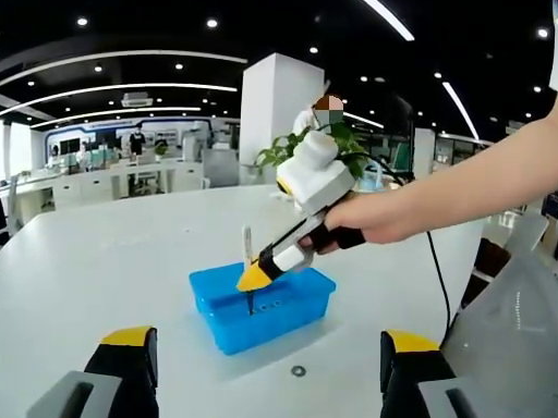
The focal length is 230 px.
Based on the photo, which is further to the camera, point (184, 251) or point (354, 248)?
point (354, 248)

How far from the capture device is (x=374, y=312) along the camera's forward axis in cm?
30.6

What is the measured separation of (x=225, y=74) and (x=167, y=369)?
4626mm

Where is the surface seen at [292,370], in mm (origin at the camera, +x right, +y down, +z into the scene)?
(17, 177, 206)

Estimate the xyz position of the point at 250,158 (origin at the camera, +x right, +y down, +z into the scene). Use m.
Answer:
(-0.427, -0.759, 3.362)

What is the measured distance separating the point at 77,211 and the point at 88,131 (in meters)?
4.669

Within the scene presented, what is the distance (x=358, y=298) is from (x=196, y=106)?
507.4cm

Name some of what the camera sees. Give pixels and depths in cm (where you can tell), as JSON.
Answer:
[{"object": "table", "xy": [74, 285]}, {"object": "tweezers", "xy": [249, 247]}, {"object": "blue container", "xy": [291, 327], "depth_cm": 26.4}]

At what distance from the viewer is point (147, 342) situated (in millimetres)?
77

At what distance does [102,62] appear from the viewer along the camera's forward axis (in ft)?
7.713

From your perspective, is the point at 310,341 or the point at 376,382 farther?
the point at 310,341

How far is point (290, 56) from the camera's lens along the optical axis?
2774mm

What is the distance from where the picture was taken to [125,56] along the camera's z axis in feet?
8.017

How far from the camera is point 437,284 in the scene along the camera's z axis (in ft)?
1.218

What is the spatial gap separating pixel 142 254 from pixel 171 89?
193.43 inches

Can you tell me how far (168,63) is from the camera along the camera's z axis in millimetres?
3080

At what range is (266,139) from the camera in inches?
118.40

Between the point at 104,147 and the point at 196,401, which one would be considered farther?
the point at 104,147
